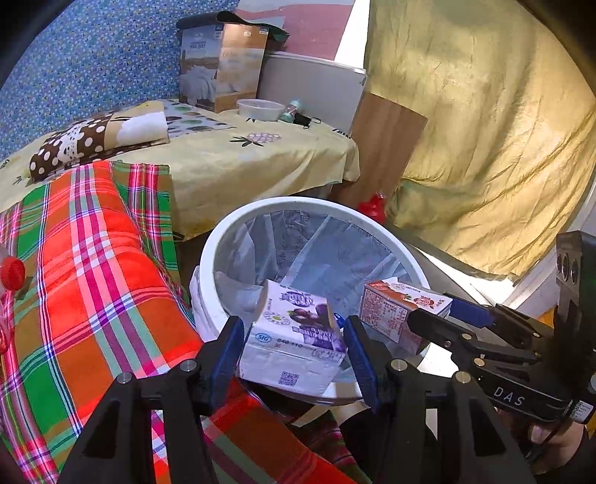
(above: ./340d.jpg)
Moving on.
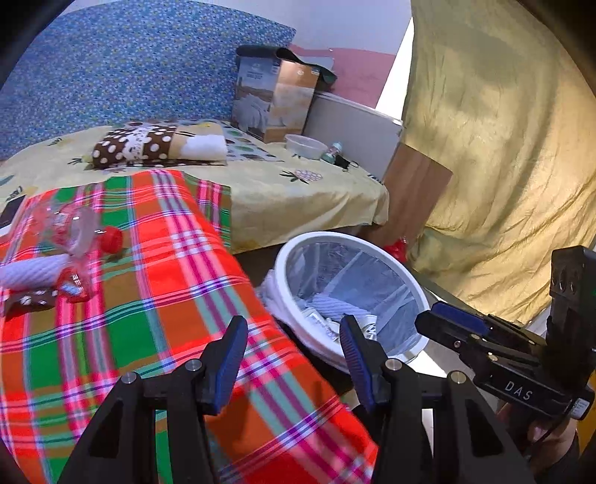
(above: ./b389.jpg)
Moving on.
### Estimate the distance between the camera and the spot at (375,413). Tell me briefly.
Looks like 6.1 cm.

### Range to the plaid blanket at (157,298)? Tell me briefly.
Depth: 19.1 cm.

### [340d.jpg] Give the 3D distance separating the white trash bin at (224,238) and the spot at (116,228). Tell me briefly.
My estimate is 11.8 cm.

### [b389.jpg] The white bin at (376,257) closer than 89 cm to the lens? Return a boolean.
True

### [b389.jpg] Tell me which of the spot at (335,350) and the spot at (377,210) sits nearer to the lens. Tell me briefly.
That's the spot at (335,350).

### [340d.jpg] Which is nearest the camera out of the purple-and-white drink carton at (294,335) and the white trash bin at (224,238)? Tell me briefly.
The nearer one is the purple-and-white drink carton.

